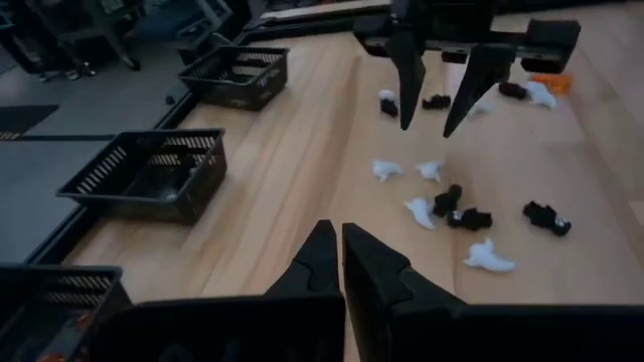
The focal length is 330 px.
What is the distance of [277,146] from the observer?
416 millimetres

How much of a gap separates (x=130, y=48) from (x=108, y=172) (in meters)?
3.756

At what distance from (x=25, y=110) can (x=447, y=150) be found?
386.5cm

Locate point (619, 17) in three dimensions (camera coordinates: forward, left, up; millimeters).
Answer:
(485, -443, 249)

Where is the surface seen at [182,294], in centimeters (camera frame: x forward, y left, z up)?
(28.6, 12.5, -9.8)

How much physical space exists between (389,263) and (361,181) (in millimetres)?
269

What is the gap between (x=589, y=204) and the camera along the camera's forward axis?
0.273 meters

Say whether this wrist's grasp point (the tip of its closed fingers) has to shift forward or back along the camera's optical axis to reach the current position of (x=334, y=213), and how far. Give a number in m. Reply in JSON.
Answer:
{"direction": "forward", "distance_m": 0.209}

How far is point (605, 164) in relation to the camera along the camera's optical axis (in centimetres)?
29.9

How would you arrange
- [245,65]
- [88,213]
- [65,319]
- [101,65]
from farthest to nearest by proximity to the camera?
[101,65]
[245,65]
[88,213]
[65,319]

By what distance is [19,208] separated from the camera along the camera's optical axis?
6.035 ft

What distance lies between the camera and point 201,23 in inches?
84.02

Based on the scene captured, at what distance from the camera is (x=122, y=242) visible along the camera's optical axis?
1.133 ft

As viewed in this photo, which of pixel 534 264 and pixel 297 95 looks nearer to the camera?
pixel 534 264

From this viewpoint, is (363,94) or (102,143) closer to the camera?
(363,94)

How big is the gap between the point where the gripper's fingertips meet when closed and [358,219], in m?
0.201

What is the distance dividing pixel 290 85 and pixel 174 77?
2.689 meters

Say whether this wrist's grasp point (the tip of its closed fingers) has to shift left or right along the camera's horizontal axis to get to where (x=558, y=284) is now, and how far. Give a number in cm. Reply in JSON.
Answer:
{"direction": "right", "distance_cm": 16.0}

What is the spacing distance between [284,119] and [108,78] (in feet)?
11.323

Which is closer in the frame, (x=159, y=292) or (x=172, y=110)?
(x=159, y=292)

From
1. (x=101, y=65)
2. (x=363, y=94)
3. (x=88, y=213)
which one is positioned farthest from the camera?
(x=101, y=65)

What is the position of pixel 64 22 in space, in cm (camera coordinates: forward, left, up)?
(302.2, 243.1, 151.3)

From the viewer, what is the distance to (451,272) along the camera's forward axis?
255 mm

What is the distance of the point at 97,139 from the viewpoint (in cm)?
228.2

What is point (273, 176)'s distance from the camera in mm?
375

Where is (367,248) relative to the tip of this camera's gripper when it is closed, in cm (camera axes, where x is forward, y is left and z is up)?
(-2.4, -0.1, 0.2)

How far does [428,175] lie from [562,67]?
0.461 feet
